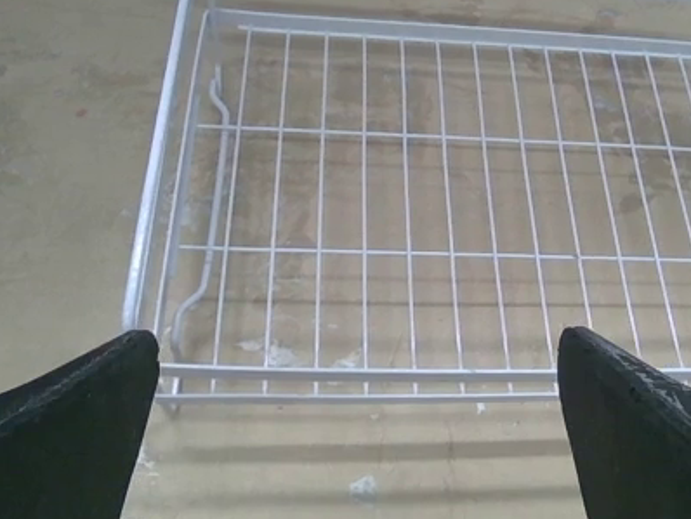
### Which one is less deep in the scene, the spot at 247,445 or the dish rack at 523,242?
The nearer one is the spot at 247,445.

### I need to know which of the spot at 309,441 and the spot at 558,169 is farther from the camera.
Probably the spot at 558,169.

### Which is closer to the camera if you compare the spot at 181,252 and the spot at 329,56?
The nearer one is the spot at 181,252.

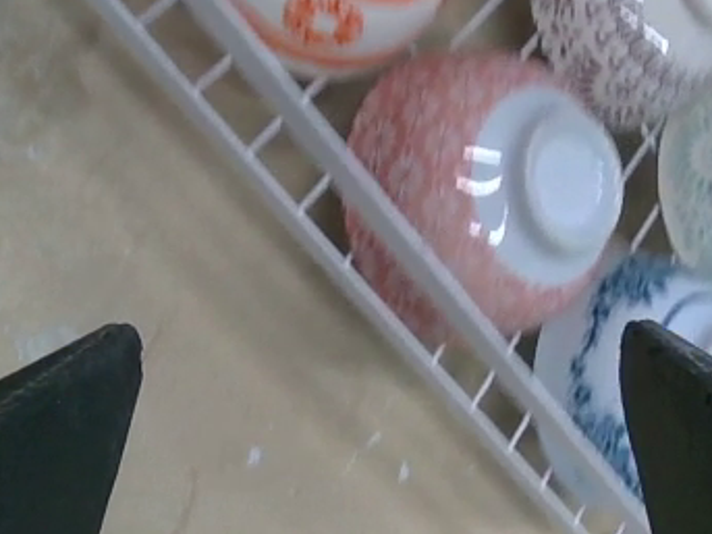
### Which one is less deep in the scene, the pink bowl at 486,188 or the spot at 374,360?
The nearer one is the pink bowl at 486,188.

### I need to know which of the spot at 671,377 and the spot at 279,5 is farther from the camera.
Probably the spot at 279,5.

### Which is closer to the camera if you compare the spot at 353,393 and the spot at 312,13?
The nearer one is the spot at 312,13.

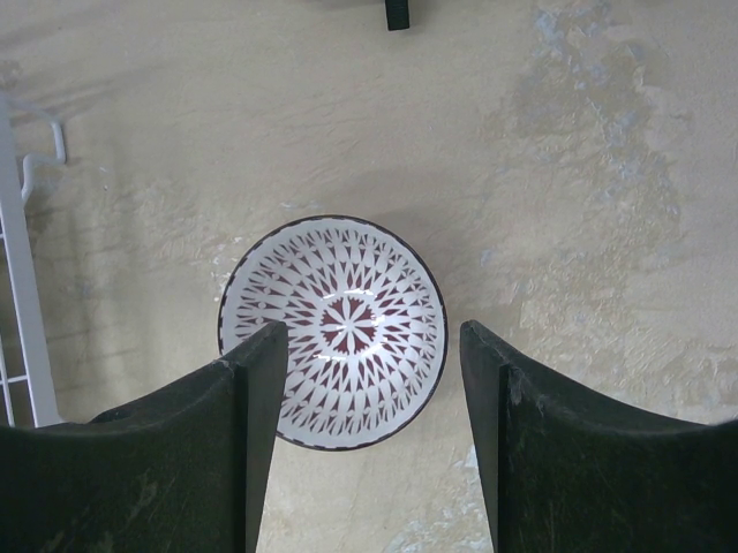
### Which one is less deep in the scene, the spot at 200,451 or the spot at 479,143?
The nearer one is the spot at 200,451.

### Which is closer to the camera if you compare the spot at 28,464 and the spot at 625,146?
The nearer one is the spot at 28,464.

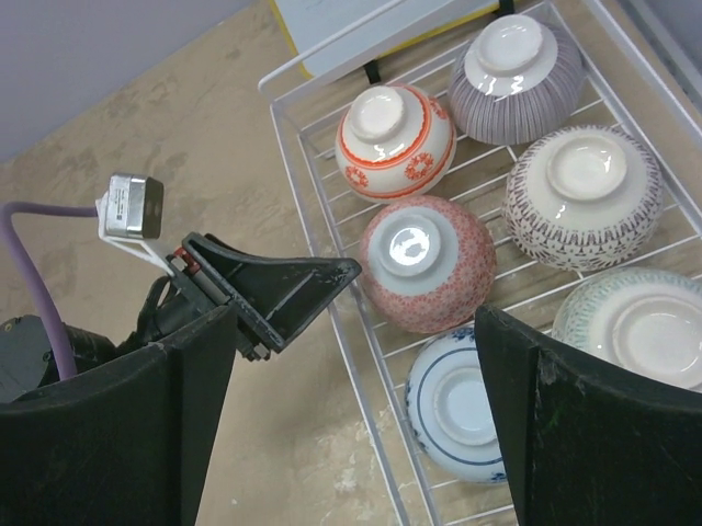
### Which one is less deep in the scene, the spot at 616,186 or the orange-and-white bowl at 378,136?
The nearer one is the spot at 616,186.

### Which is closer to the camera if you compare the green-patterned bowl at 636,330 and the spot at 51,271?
The nearer one is the green-patterned bowl at 636,330.

